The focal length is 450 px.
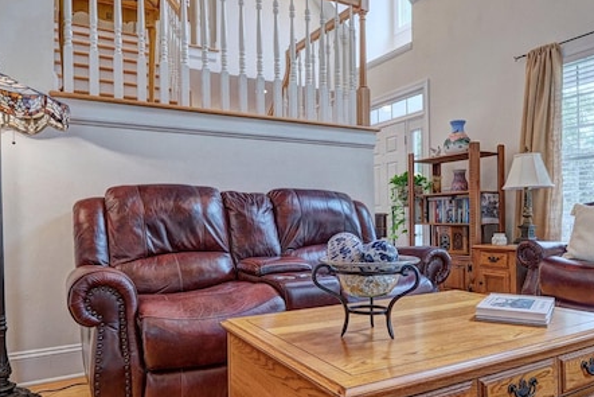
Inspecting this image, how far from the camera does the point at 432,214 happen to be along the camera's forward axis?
471 cm

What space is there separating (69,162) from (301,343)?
6.70 feet

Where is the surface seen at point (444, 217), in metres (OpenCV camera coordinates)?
(1.52, 0.19, 4.57)

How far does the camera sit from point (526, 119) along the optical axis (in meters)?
4.08

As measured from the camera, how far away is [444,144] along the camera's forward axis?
482 centimetres

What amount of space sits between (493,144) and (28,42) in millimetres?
3996

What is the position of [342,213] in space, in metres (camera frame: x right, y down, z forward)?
(0.31, 0.10, 3.04)

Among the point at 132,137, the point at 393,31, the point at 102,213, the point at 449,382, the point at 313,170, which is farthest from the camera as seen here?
the point at 393,31

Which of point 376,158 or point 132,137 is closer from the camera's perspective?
point 132,137

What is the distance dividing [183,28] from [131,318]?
2003mm

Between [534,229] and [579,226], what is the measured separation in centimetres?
70

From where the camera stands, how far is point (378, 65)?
6310 mm

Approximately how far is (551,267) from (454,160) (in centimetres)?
184

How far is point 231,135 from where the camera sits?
3125 mm

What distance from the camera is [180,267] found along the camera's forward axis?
2410 millimetres

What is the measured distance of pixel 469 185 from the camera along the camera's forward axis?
13.7 ft

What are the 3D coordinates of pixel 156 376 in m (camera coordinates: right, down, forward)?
(-0.55, 0.70, 1.81)

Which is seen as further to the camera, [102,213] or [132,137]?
[132,137]

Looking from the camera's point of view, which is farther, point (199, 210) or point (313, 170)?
point (313, 170)

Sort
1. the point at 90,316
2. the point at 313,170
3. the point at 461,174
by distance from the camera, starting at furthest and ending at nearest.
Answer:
1. the point at 461,174
2. the point at 313,170
3. the point at 90,316

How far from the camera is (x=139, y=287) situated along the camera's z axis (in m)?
2.30

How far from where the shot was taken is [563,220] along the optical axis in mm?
3854

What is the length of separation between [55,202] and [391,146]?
440cm
